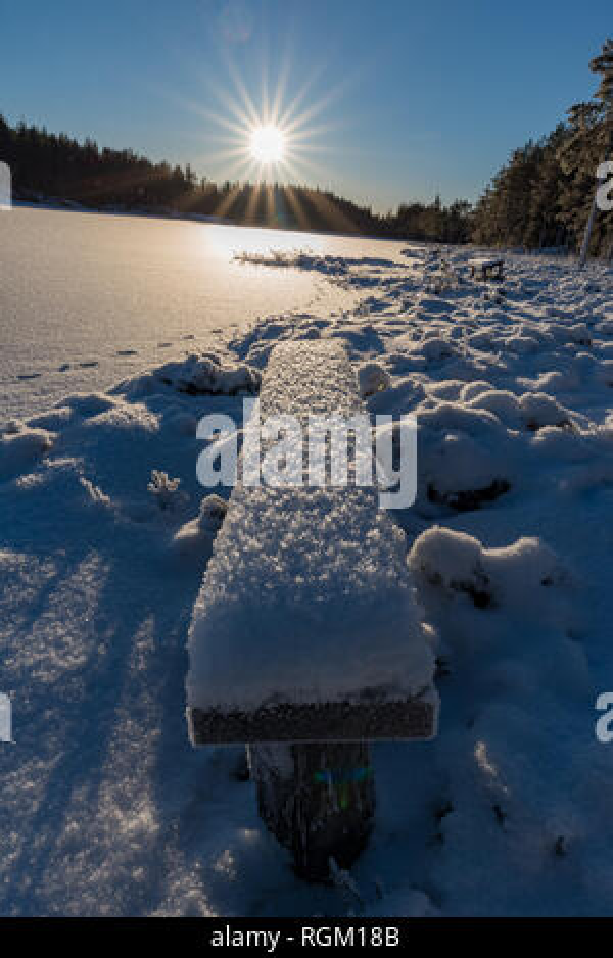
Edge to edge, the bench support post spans 16.2cm.
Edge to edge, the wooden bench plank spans 25.7cm.
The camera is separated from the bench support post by 79.1cm.
